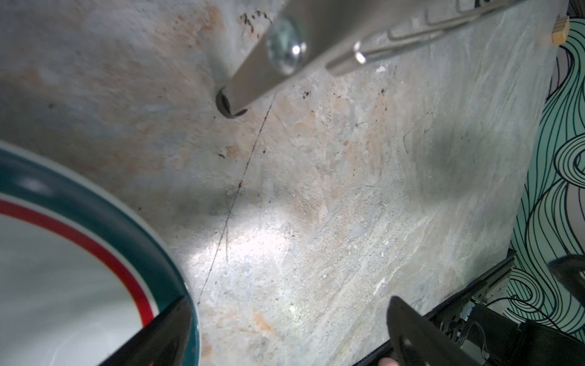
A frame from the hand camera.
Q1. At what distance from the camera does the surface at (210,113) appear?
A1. about 11.2cm

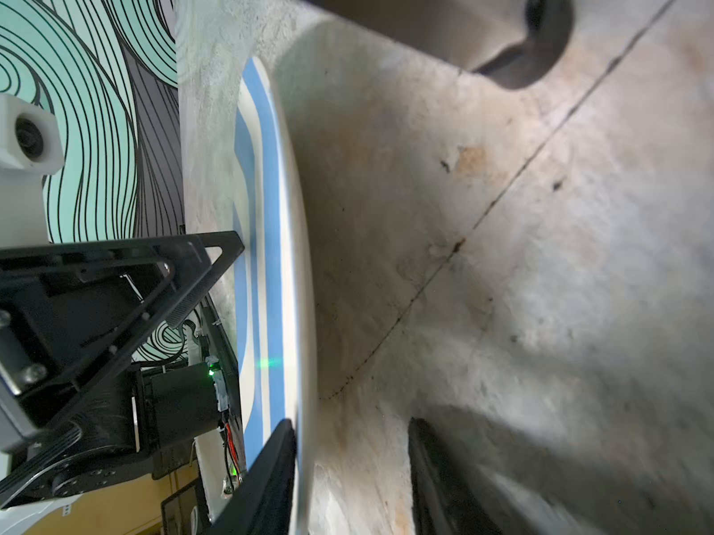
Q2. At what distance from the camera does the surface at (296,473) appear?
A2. about 8.5cm

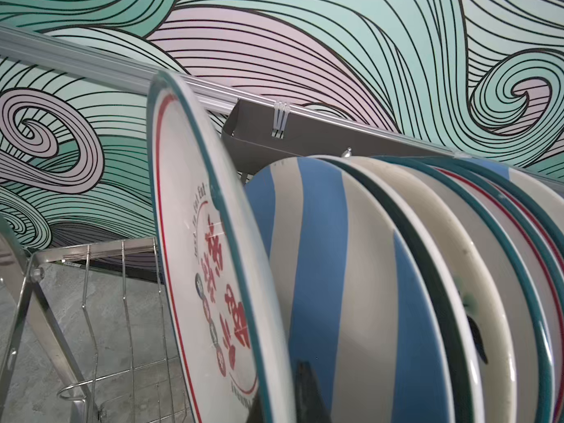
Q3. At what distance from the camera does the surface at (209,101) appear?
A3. about 39.4cm

